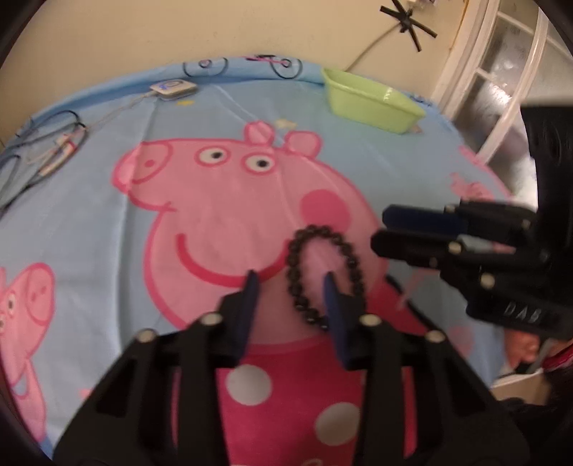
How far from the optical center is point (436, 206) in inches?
8.34

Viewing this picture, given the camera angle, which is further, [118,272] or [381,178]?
[381,178]

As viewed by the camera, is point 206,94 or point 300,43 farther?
point 300,43

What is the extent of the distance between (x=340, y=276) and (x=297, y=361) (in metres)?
0.061

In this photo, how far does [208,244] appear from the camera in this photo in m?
0.136

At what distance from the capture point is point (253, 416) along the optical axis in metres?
0.082

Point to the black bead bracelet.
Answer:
(324, 272)

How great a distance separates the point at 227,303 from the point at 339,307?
0.049m

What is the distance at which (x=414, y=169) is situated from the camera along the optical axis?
251 millimetres

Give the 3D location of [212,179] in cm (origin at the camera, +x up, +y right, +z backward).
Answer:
(4.0, -6.3, -17.2)

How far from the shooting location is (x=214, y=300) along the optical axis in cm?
11.6

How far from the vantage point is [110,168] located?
15.9cm

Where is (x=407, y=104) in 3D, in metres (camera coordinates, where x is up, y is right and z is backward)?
(0.235, 0.224, -0.329)

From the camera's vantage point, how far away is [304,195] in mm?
179

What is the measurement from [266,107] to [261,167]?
0.459 ft

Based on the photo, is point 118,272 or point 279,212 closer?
point 118,272

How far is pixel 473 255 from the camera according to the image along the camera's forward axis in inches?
2.98

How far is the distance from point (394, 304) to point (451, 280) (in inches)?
2.30
